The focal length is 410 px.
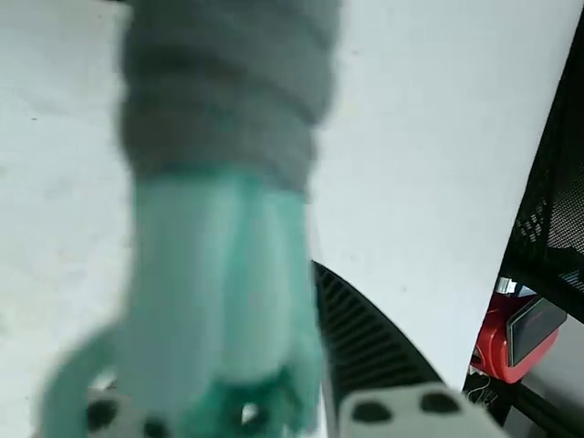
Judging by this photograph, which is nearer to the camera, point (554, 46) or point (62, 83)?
point (62, 83)

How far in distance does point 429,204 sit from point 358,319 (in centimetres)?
19.9

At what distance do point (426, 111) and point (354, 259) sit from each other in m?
0.108

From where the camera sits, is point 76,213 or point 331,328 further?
point 76,213

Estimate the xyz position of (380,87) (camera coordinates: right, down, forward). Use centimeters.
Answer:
(4.8, -8.0, 24.8)

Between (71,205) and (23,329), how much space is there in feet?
0.240

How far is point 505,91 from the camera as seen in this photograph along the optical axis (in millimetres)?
283

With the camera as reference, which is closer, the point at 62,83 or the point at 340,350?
the point at 340,350

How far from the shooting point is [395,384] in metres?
0.088

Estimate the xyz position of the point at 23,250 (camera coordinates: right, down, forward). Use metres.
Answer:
(-0.139, 0.016, 0.206)

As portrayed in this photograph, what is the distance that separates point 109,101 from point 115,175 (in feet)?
0.120

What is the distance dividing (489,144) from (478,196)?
3.8cm

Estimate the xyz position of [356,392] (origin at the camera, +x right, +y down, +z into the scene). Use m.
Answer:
(0.011, 0.036, 0.085)

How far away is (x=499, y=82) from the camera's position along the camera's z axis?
279 millimetres

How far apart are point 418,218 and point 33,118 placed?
23.4cm

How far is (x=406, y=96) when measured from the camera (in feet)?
0.841

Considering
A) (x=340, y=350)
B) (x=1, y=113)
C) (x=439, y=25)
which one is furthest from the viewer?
(x=439, y=25)

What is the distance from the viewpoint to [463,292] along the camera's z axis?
0.328 meters

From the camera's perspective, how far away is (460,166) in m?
0.288

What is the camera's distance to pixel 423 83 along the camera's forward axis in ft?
0.847

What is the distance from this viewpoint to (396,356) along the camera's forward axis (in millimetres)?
94

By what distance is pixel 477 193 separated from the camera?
0.302 metres

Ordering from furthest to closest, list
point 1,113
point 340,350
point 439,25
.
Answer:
point 439,25 → point 1,113 → point 340,350
